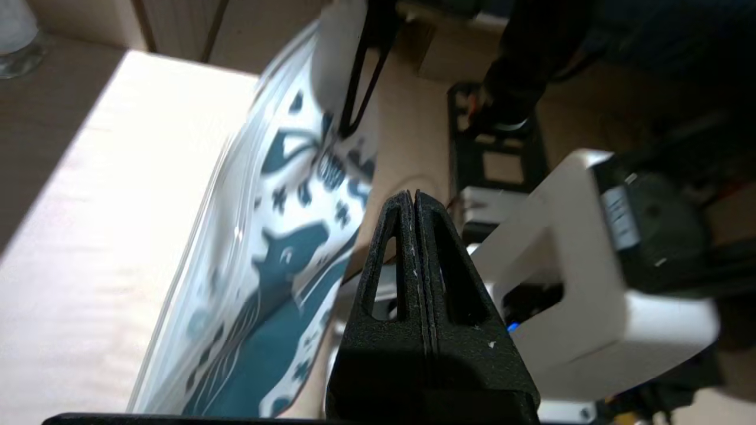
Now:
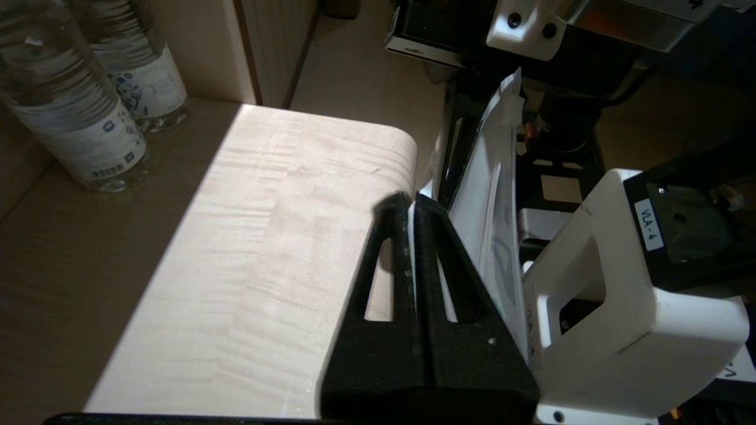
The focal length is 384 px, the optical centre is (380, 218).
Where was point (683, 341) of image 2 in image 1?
[651, 347]
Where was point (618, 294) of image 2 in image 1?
[580, 294]
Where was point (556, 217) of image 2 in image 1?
[499, 198]
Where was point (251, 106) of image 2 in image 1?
[138, 53]
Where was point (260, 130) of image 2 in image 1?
[148, 86]
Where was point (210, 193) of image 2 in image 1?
[75, 169]
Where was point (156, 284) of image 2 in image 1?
out of view
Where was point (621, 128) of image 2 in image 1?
[547, 106]
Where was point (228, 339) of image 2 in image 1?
[101, 373]
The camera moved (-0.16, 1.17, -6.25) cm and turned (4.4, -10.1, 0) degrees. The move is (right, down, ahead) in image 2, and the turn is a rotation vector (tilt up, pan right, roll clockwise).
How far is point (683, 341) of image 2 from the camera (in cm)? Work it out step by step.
Same point in image 1: (651, 347)
Lens distortion: small
With the camera's turn undone = (651, 347) rotated by (-4.4, 10.1, 0) degrees = (780, 406)
Parallax in x = 780 − 683 = 97 px
Pixels from centre = 780 − 380 = 400 px
Depth = (focal length × move right − pixels from centre × move ahead) ÷ parallax = (384 × (-0.16) − 400 × (-6.25)) ÷ 97 = (-61.44 − (-2500)) ÷ 97 = 2438.56 ÷ 97 = 25.1 cm
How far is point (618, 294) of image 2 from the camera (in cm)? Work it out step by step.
Same point in image 1: (580, 294)
Lens distortion: small
With the camera's turn undone = (580, 294) rotated by (-4.4, 10.1, 0) degrees = (681, 337)
Parallax in x = 681 − 618 = 63 px
Pixels from centre = 681 − 380 = 301 px
Depth = (focal length × move right − pixels from centre × move ahead) ÷ parallax = (384 × (-0.16) − 301 × (-6.25)) ÷ 63 = (-61.44 − (-1881.25)) ÷ 63 = 1819.81 ÷ 63 = 28.9 cm
